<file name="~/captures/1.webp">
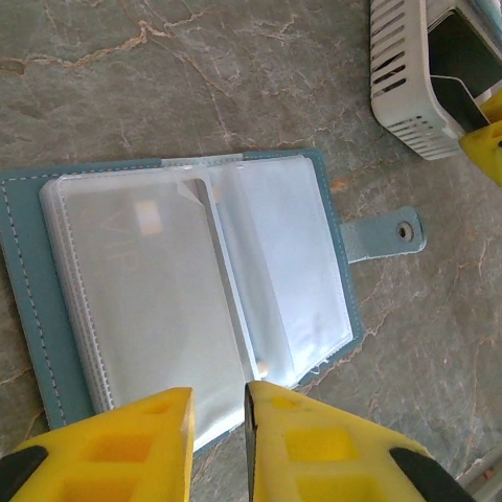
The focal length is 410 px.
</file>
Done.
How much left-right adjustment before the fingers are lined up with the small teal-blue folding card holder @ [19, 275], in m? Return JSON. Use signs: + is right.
{"right_m": -0.055}
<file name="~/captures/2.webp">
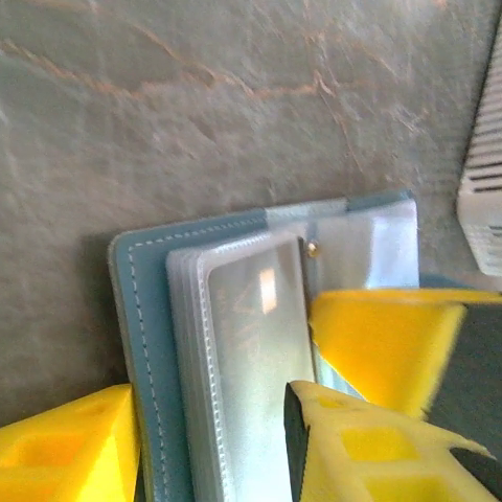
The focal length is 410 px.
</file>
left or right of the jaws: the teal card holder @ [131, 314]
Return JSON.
{"result": "left"}
